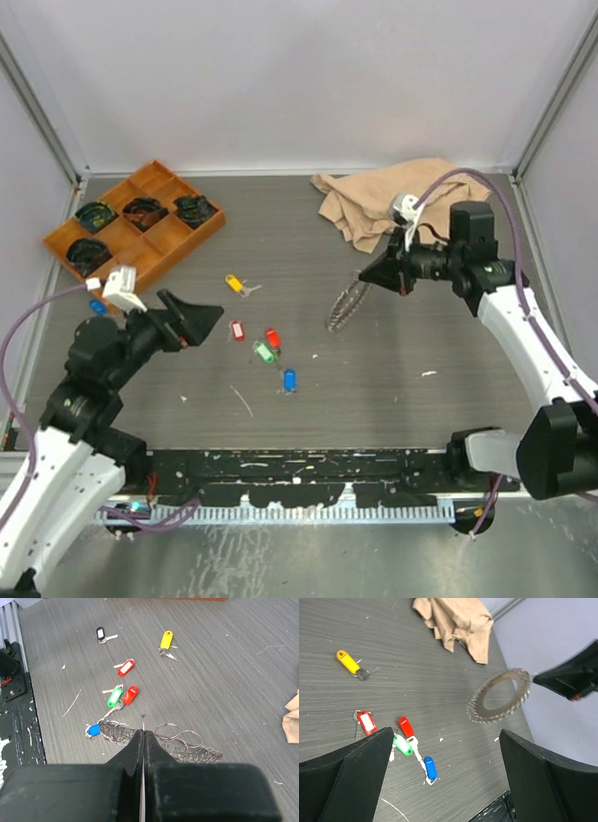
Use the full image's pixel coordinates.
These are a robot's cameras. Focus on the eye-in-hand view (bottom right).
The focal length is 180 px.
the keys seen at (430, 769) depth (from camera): 37.9cm
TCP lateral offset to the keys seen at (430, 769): Left 3.4cm
